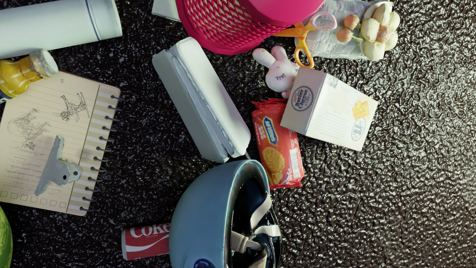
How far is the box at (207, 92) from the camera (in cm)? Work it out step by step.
Endpoints: (174, 44), (235, 157)
True span: about 21.4 cm
Span in the image = sqrt((235 - 174)^2 + (157 - 44)^2) = 128 px
Focal length: about 340 px
Depth = focal length * true span / span in the image = 340 * 21.4 / 128 = 56.8 cm
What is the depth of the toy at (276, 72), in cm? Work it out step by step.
Endpoints: (253, 50), (290, 93)
True span: about 9.9 cm
Span in the image = sqrt((290 - 253)^2 + (93 - 50)^2) = 57 px
Depth = focal length * true span / span in the image = 340 * 9.9 / 57 = 59.1 cm
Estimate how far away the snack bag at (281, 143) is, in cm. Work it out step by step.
Endpoints: (269, 98), (286, 187)
True span: about 16.8 cm
Span in the image = sqrt((286 - 269)^2 + (187 - 98)^2) = 91 px
Depth = focal length * true span / span in the image = 340 * 16.8 / 91 = 62.8 cm
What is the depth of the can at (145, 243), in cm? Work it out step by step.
Endpoints: (121, 245), (168, 239)
True span: about 8.3 cm
Span in the image = sqrt((168 - 121)^2 + (245 - 239)^2) = 47 px
Depth = focal length * true span / span in the image = 340 * 8.3 / 47 = 60.0 cm
